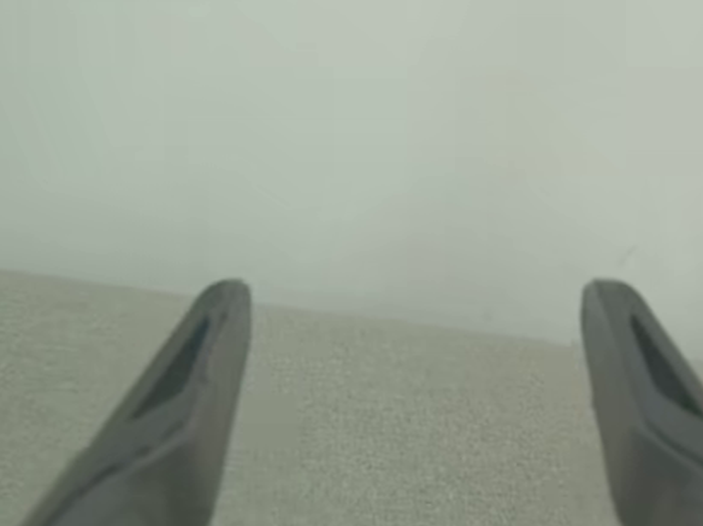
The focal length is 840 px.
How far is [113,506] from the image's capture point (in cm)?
7.5

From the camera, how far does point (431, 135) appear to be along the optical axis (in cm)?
56.5

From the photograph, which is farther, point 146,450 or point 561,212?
point 561,212

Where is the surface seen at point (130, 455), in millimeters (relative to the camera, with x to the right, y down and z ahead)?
(-20, 18, 79)

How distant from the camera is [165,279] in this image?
0.60 metres

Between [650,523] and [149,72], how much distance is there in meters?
0.51

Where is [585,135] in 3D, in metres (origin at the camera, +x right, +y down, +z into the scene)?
(0.163, -0.089, 0.570)

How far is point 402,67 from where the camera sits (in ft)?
1.78

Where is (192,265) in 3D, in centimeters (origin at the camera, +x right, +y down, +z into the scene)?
(-11.2, 0.1, 59.9)

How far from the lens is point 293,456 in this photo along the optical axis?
336 mm

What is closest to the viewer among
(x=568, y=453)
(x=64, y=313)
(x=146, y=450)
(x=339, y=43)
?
(x=146, y=450)

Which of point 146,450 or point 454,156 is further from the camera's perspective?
point 454,156

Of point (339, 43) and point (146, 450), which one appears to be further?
point (339, 43)

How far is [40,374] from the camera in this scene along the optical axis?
1.179ft

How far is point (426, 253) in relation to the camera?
60.5 centimetres

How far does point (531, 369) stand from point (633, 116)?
225mm

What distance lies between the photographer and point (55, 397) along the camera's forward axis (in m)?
0.35

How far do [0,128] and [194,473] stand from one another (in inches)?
20.65

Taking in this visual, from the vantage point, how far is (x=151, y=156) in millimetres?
563

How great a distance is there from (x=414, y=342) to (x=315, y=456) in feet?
0.41

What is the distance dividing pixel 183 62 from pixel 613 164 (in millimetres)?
302

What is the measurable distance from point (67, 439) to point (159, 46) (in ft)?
0.95

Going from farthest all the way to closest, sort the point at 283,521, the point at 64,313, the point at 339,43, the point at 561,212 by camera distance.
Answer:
1. the point at 561,212
2. the point at 339,43
3. the point at 64,313
4. the point at 283,521
